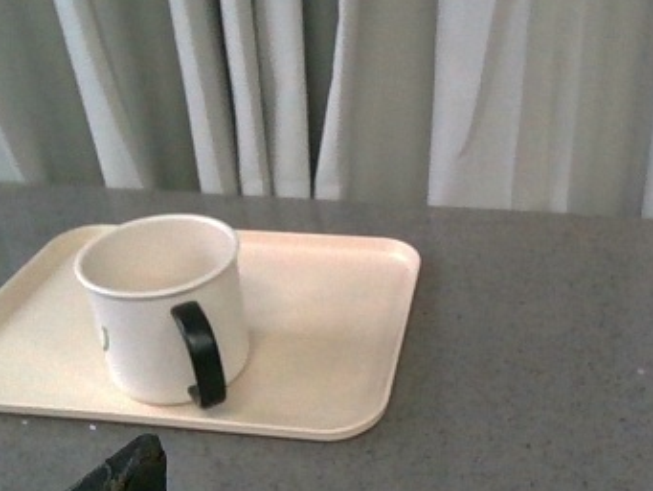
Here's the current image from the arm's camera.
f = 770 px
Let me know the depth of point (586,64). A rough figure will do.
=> Approx. 60cm
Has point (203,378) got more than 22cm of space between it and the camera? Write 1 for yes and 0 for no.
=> 1
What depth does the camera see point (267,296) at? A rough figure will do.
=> Approx. 59cm
